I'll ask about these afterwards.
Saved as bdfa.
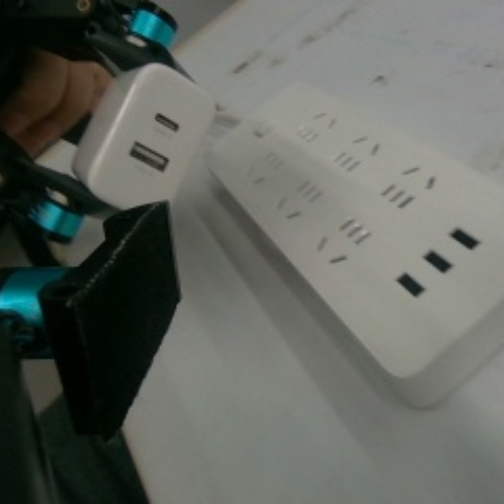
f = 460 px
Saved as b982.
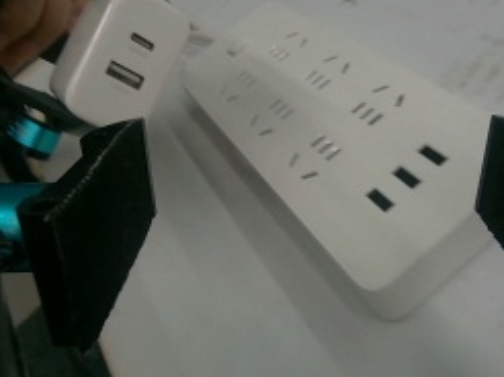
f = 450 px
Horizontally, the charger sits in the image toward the left.
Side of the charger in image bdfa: left.
